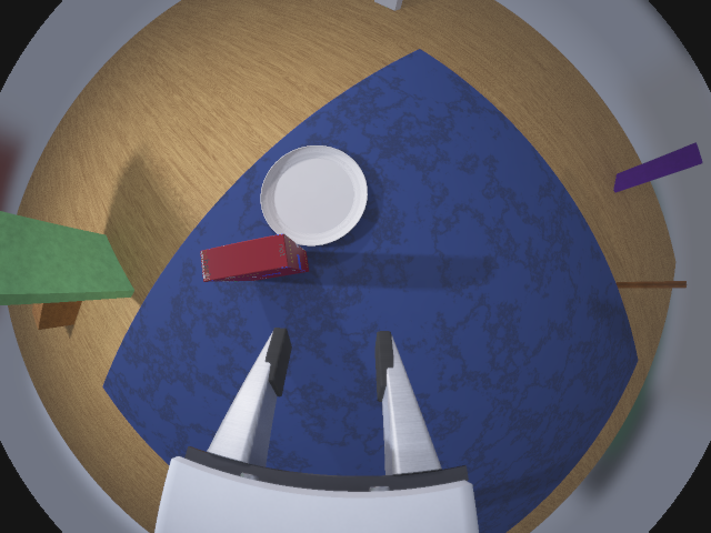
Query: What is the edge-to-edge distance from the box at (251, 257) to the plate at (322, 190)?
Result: About 0.3 inches.
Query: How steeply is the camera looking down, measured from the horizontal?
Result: About 85°.
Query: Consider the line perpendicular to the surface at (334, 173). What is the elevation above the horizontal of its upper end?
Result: About 90°.
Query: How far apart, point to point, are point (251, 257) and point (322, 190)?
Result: About 8.0 inches.
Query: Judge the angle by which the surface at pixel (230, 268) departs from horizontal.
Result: About 0°.
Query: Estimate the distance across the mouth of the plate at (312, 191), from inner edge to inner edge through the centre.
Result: About 6.7 inches.
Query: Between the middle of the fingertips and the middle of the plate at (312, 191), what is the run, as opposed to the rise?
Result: About 6.6 inches.
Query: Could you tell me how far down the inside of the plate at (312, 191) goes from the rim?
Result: About 0.5 inches.
